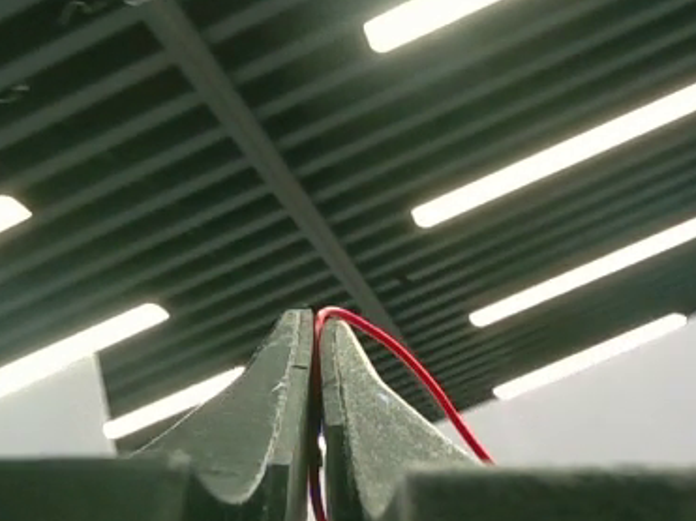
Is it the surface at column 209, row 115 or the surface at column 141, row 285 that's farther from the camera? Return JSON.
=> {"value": "surface at column 141, row 285"}
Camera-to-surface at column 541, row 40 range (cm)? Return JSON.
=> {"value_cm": 217}
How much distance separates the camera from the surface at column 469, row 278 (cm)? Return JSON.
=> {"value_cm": 305}
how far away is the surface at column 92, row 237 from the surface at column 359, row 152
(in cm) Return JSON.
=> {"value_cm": 85}
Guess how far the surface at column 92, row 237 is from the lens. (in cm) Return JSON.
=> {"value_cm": 220}
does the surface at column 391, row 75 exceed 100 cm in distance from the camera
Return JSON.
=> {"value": true}
